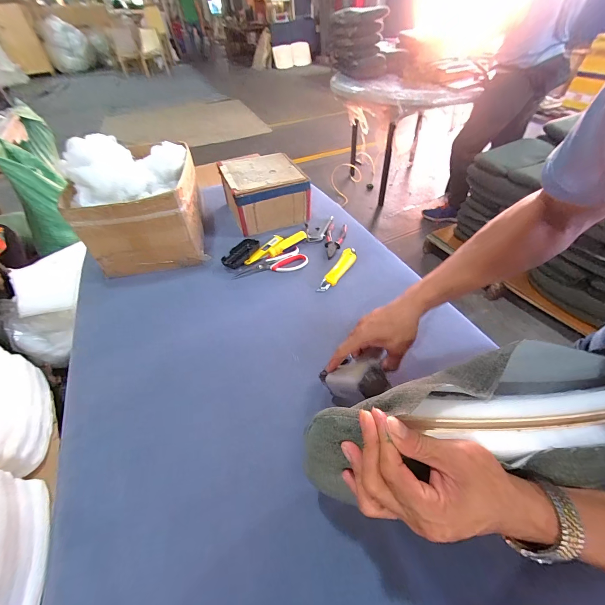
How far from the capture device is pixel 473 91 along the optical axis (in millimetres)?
1669

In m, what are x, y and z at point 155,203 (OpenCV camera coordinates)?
(-0.307, -0.206, 0.608)

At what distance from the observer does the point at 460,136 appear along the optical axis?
191.9 centimetres

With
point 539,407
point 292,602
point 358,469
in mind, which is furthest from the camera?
point 292,602

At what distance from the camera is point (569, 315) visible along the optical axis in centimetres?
134.8

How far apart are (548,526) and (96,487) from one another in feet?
1.718

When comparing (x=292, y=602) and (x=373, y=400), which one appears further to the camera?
(x=292, y=602)

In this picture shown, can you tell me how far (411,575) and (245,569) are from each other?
0.648ft

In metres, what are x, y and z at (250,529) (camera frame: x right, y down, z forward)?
(-0.068, 0.293, 0.376)

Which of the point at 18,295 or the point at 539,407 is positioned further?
the point at 18,295

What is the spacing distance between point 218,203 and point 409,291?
31.59 inches

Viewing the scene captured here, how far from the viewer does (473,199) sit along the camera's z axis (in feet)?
5.537

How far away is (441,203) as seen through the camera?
2.305 meters

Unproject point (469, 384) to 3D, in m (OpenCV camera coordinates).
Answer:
(0.166, 0.081, 0.289)

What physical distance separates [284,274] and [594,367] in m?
0.553

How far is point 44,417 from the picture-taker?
1093 mm

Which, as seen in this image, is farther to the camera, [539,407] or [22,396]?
[22,396]

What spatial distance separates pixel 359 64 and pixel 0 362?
8.155ft

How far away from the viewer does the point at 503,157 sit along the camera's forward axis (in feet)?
4.961

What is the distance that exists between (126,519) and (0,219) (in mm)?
2507

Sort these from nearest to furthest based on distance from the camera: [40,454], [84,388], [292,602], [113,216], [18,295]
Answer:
[292,602], [84,388], [113,216], [40,454], [18,295]

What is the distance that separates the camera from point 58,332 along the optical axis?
131.8 centimetres

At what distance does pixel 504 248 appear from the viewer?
37.4cm
